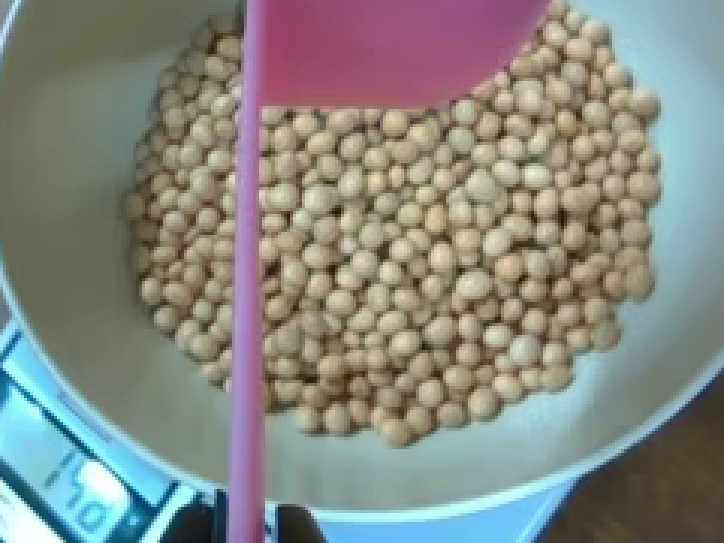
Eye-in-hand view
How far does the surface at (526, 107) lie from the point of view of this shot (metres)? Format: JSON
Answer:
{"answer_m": 0.238}
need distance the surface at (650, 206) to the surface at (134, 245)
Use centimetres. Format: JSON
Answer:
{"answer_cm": 12.6}
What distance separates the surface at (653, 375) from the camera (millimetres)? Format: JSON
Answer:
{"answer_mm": 196}
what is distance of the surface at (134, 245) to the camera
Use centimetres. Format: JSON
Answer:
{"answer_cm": 24.8}
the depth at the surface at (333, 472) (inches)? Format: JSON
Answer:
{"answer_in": 8.0}
